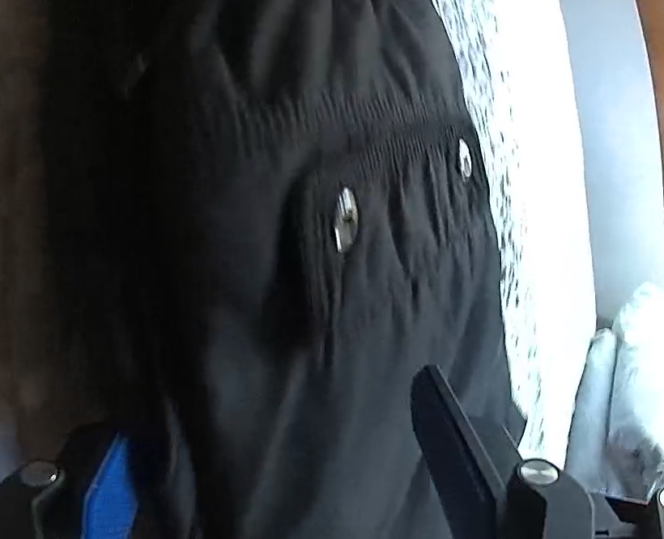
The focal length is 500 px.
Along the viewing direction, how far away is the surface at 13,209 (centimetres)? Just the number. 9.0
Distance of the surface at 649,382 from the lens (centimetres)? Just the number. 115.8
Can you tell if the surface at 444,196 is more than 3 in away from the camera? yes
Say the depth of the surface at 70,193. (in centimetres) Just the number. 9.7
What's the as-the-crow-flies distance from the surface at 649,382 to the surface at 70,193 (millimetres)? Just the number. 1460
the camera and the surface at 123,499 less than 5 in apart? yes
